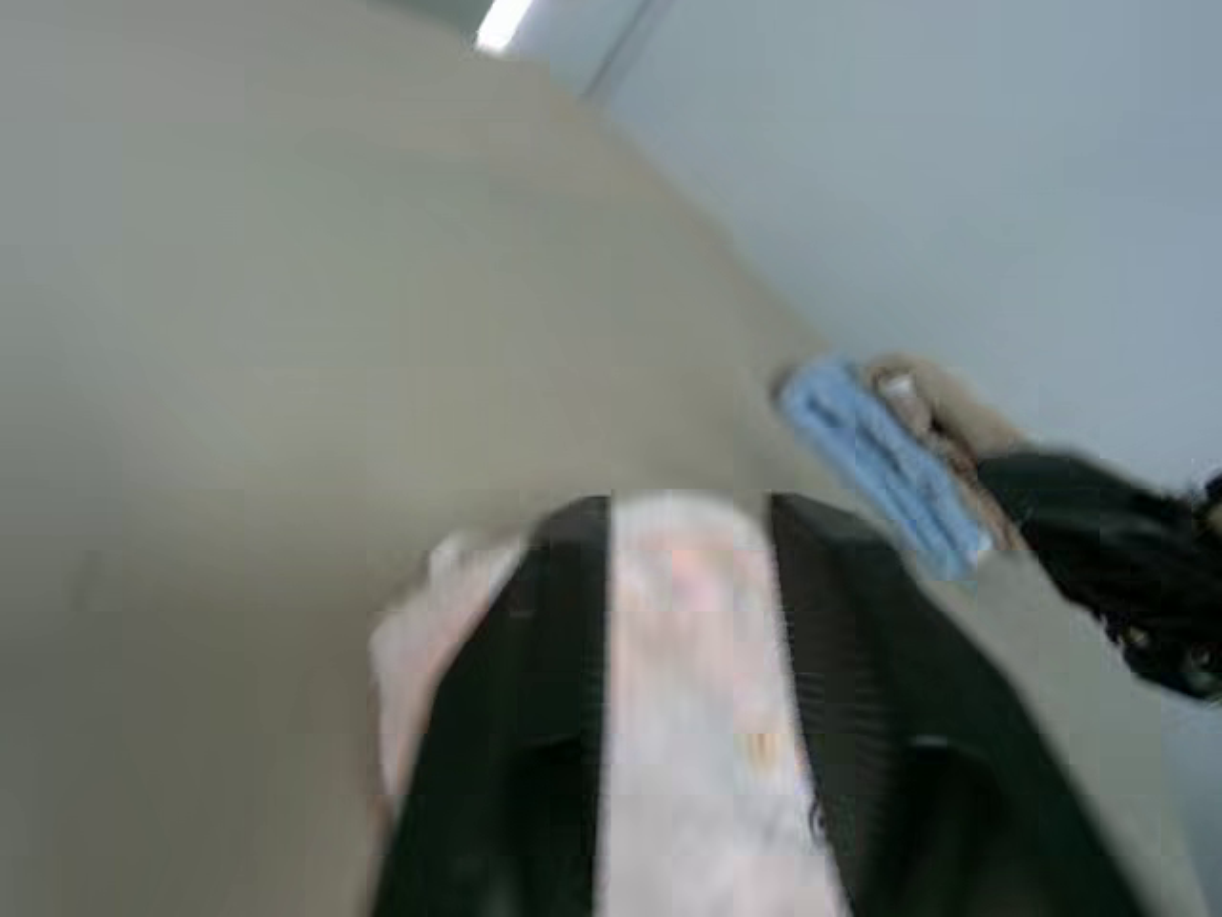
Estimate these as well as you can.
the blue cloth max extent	16.4 cm
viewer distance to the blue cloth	48.5 cm
